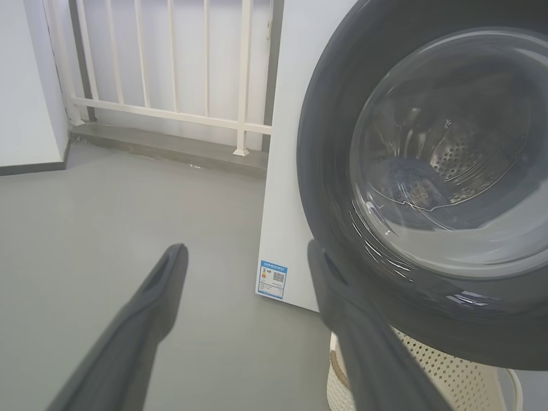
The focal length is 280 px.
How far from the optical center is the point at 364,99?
0.43 metres

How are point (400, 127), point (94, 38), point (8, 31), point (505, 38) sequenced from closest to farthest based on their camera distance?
point (505, 38) < point (400, 127) < point (8, 31) < point (94, 38)

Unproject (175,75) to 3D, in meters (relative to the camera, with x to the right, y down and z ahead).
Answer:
(-0.437, -0.577, 1.187)

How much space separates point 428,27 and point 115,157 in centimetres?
149.4

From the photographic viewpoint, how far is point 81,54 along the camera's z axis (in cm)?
124.2

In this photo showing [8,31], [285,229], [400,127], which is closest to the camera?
[400,127]

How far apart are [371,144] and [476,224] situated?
228mm

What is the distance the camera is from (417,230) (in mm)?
514

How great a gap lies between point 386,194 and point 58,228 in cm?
99.5

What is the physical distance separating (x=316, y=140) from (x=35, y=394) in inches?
26.24

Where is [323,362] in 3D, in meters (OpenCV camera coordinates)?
(0.099, 0.320, 0.574)

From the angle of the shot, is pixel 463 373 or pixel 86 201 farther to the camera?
pixel 86 201

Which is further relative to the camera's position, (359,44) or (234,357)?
(234,357)

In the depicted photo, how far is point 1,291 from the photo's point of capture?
0.63 m

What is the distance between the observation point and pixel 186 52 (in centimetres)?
113.8

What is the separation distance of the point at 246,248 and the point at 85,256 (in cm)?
47.5

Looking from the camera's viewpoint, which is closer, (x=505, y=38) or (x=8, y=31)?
(x=505, y=38)

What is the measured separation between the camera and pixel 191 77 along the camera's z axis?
1186 mm

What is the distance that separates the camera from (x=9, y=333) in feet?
1.78

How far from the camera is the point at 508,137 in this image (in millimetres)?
427

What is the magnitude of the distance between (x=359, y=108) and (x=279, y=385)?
1.687 feet

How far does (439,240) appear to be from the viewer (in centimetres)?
50.5

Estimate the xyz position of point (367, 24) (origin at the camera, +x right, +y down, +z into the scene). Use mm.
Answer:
(125, -243, 370)
